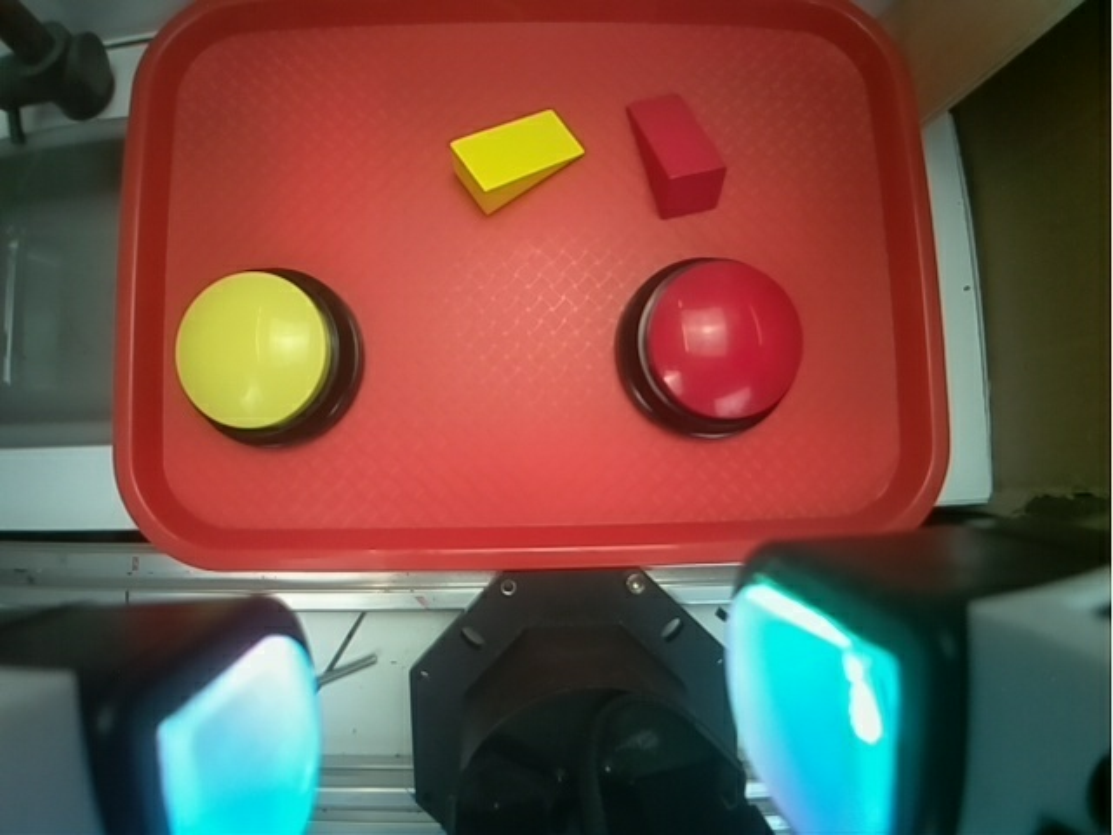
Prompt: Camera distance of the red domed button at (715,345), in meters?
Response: 0.255 m

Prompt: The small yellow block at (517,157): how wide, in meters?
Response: 0.034 m

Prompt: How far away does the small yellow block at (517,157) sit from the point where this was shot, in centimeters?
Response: 27.2 cm

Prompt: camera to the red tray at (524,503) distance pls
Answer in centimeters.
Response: 28.3 cm

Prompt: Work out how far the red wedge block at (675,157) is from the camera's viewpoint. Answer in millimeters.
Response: 272 mm

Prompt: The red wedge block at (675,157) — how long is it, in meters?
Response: 0.064 m

